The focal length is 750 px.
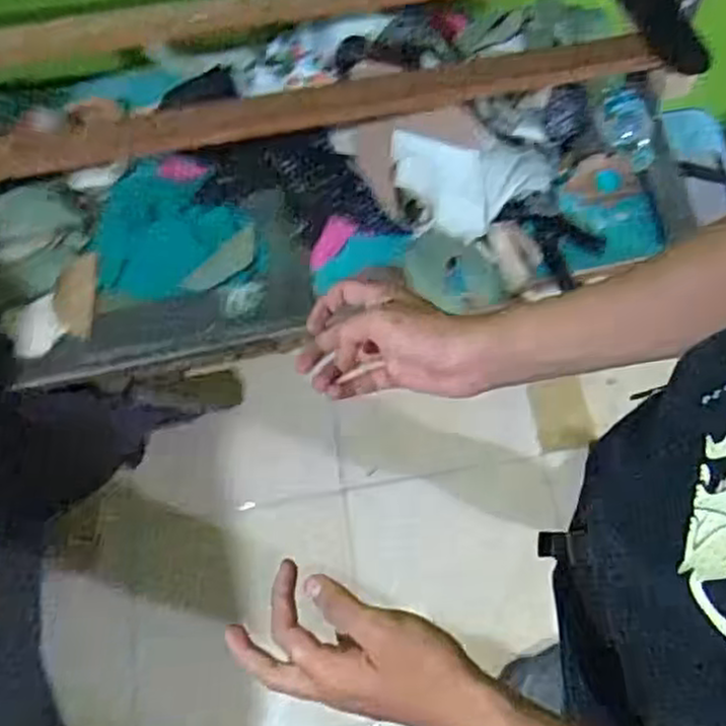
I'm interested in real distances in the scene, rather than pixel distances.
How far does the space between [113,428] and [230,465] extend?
28.6cm

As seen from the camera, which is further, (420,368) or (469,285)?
(469,285)

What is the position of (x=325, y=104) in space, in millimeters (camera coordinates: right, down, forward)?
(-38, -275, 784)

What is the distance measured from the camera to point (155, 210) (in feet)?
3.334

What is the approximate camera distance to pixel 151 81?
3.682 feet

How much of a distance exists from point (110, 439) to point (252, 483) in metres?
0.298

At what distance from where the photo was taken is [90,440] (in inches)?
56.17

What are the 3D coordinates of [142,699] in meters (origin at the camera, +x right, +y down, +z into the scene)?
(-0.407, 0.629, 1.536)

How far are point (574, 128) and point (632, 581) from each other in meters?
0.698

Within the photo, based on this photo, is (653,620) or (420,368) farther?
(420,368)

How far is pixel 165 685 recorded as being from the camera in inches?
61.21

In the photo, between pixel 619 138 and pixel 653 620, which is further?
pixel 619 138

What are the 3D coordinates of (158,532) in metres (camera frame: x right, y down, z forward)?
(-0.391, 0.326, 1.558)

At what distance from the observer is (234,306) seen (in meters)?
0.993

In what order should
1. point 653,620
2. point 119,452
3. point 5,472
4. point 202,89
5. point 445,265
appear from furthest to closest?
point 119,452 > point 5,472 > point 202,89 > point 445,265 > point 653,620

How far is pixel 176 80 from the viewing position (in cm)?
112.6

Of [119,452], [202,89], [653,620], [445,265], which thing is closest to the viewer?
[653,620]

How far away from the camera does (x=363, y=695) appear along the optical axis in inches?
17.91

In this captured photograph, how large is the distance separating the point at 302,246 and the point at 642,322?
1.985 ft

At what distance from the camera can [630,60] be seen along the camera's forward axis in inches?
30.00

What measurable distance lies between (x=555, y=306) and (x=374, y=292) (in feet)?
0.465

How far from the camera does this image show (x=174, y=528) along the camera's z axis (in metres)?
1.571

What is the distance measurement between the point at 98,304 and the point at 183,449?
0.715 meters
